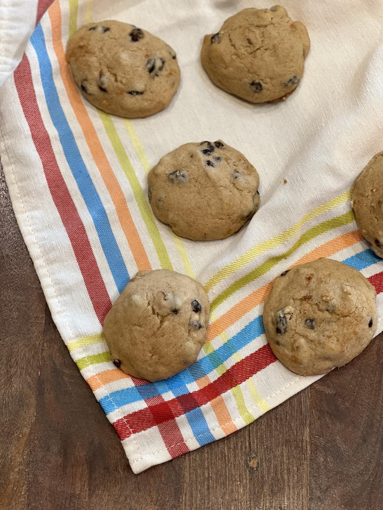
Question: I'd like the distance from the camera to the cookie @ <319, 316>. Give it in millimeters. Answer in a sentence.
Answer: Along the camera's viewing axis, the cookie @ <319, 316> is 374 millimeters out.

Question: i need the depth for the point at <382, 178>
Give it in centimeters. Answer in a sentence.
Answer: From the lens, the point at <382, 178> is about 38.4 centimeters away.

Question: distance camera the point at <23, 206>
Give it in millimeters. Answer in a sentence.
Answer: The distance between the lens and the point at <23, 206> is 401 millimeters.

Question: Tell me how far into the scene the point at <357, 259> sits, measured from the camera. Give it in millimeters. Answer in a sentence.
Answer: The point at <357, 259> appears at a camera distance of 400 millimeters.

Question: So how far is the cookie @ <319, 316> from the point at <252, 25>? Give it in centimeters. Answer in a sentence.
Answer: The vector from the cookie @ <319, 316> to the point at <252, 25> has a length of 17.5 centimeters.

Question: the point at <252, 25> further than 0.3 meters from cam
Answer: Yes.

